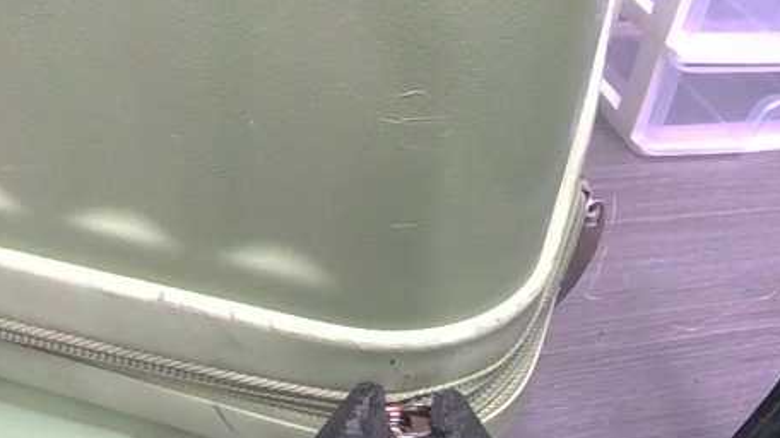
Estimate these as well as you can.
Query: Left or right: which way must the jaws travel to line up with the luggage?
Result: left
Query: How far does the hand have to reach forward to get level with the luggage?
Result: 20 mm
